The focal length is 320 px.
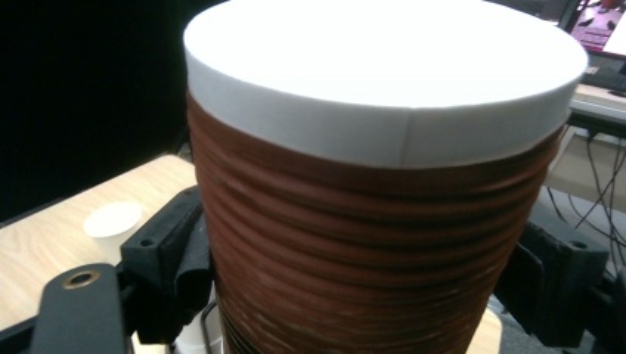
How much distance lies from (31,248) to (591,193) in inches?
72.16

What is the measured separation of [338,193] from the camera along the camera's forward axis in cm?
4.3

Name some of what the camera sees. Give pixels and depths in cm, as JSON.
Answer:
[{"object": "cup", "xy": [369, 183], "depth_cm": 4.2}]

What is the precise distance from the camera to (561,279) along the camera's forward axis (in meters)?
0.065

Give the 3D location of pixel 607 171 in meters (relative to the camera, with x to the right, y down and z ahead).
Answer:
(1.176, -0.020, 1.271)

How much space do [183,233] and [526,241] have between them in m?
0.079

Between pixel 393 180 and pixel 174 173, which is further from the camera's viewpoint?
pixel 174 173

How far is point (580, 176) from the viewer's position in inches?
52.55

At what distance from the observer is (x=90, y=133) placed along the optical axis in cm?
98.4

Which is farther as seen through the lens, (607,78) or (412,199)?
(607,78)

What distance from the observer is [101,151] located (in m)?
1.026

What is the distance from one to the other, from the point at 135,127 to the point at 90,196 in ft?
1.684

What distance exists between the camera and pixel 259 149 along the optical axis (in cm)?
4.3

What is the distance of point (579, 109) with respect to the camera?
46.94 inches

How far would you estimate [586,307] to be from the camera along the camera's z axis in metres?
0.066

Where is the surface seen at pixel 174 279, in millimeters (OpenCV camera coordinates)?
(-29, 22, 68)

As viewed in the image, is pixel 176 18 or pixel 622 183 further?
pixel 622 183

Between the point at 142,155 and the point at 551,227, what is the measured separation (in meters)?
1.287
